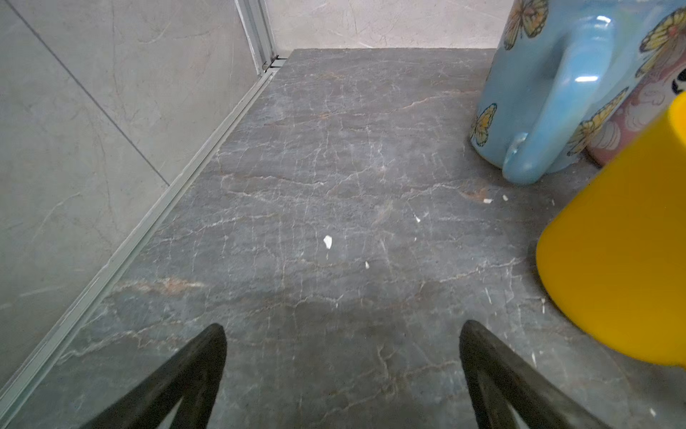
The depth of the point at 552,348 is 5 inches.
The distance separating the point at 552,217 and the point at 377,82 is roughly 9 inches.
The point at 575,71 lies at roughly 4 inches from the camera.
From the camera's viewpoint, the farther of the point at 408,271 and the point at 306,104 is the point at 306,104.
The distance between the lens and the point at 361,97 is 12 inches.
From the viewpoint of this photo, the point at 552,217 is 7 inches away.
